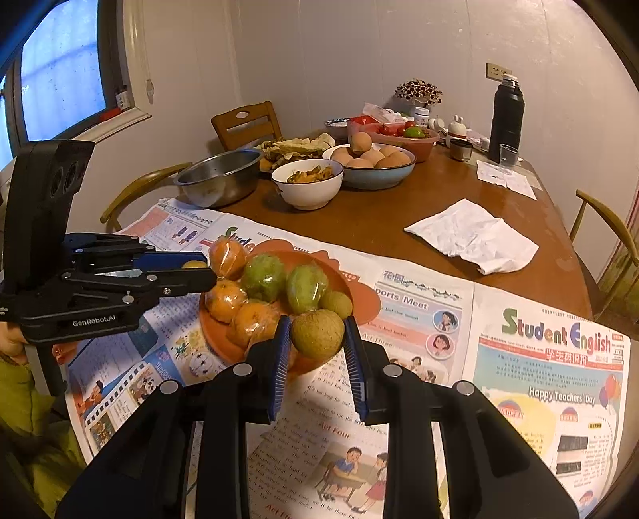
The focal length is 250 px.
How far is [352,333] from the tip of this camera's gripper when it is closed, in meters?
0.029

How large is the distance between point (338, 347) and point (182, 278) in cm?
10.9

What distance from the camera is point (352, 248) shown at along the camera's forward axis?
301mm

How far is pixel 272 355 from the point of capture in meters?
0.089

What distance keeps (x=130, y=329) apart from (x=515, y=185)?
707 mm

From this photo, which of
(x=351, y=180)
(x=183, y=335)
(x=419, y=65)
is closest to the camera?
(x=183, y=335)

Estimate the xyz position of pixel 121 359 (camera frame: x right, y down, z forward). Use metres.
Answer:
(-0.217, 0.107, 0.192)

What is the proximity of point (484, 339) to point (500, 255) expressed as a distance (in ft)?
0.407

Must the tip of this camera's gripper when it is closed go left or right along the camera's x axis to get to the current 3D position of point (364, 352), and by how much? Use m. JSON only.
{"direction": "right", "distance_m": 0.018}

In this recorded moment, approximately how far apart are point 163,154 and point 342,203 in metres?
1.027

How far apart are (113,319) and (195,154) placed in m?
1.269

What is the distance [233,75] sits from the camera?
104.6 centimetres

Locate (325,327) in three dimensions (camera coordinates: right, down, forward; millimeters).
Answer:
(4, 29, 107)

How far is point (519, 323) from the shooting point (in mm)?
181

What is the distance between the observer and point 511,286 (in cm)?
22.1

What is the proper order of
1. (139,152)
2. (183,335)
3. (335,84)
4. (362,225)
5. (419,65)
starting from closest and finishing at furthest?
(183,335)
(362,225)
(419,65)
(139,152)
(335,84)

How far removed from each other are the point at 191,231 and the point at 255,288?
231 millimetres

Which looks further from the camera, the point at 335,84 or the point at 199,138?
the point at 199,138

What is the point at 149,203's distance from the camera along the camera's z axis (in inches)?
36.42

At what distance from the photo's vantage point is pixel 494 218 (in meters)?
0.327

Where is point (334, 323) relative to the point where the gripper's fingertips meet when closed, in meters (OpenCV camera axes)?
(0.007, -0.009, -0.020)

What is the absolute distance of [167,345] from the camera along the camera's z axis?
209mm

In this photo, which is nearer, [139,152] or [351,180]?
[351,180]

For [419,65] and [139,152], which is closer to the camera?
[419,65]

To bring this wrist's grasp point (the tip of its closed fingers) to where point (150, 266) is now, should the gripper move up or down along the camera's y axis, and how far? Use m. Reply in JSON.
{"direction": "up", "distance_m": 0.034}

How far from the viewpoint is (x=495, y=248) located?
0.264 meters

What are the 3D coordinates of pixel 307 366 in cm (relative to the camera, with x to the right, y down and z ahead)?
(-0.6, 7.2, 16.2)
